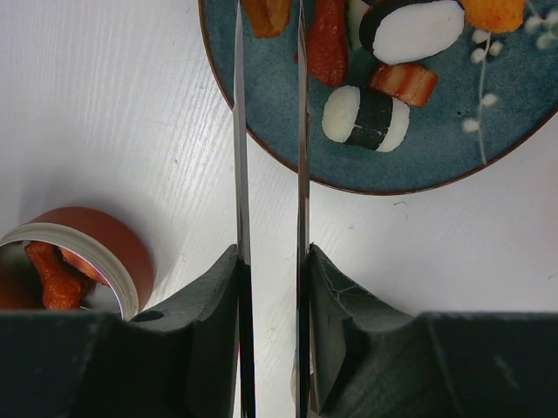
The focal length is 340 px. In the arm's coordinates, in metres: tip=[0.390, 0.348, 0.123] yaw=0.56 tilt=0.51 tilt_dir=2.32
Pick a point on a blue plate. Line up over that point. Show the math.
Blue plate: pixel (440, 152)
Spot straight below the gripper: (291, 177)
Offset right in the image ~ 0.094 m
Offset up in the image ~ 0.026 m
Image right, in the arm's axes = (cos(yaw), sin(yaw)) = (cos(0.56), sin(0.56)) = (0.847, 0.531)
Image up, in the arm's axes = (-sin(yaw), cos(yaw)) = (-0.531, 0.847)
Move = offset right * image right + offset up * image up = 0.094 * (0.847, 0.531) + 0.026 * (-0.531, 0.847) = (0.066, 0.072) m
Goal = tip + move = (0.390, 0.348) + (0.066, 0.072) = (0.456, 0.420) m
Length of the move = sqrt(0.066**2 + 0.072**2) = 0.098 m
Lined up to begin with (within 0.02 m)? 0.098 >= 0.02, so no
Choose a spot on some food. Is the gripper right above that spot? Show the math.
Food: pixel (364, 117)
Spot straight below the gripper: (291, 177)
Offset right in the image ~ 0.042 m
Offset up in the image ~ 0.049 m
Image right, in the arm's axes = (cos(yaw), sin(yaw)) = (cos(0.56), sin(0.56)) = (0.847, 0.531)
Image up, in the arm's axes = (-sin(yaw), cos(yaw)) = (-0.531, 0.847)
Move = offset right * image right + offset up * image up = 0.042 * (0.847, 0.531) + 0.049 * (-0.531, 0.847) = (0.010, 0.064) m
Goal = tip + move = (0.390, 0.348) + (0.010, 0.064) = (0.400, 0.412) m
Length of the move = sqrt(0.010**2 + 0.064**2) = 0.065 m
Lined up (within 0.02 m)? 0.065 >= 0.02, so no
